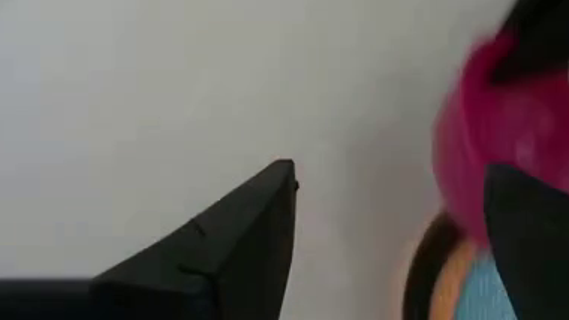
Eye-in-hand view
tool-frame up/down offset to the light blue bowl at column 490, row 316 (inches; positive means down): 7.1
forward reach from the jaw tips to the light blue bowl at column 490, row 316 (inches): 5.9
lateral correction for the light blue bowl at column 490, row 316: right
